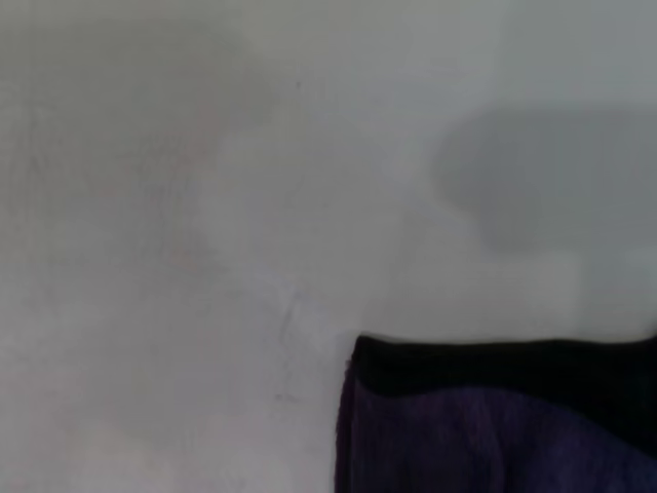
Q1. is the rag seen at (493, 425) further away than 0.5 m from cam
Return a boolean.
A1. False

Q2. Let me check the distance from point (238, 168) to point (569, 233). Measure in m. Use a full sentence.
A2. The vector from point (238, 168) to point (569, 233) has a length of 0.135 m.

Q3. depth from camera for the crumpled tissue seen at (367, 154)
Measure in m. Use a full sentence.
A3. I don't see the crumpled tissue anywhere in the frame.

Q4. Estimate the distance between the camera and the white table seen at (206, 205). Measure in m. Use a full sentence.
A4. The z-distance from the camera to the white table seen at (206, 205) is 0.242 m.

